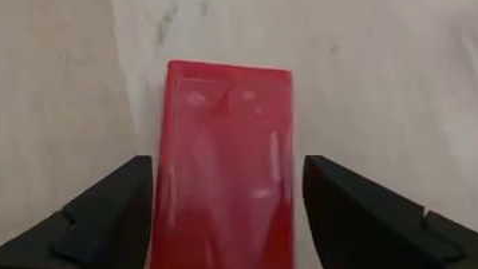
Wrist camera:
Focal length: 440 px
**what depth is the red rectangle at column 226, row 110 at
a. 17 cm
b. 25 cm
c. 8 cm
d. 11 cm**
d

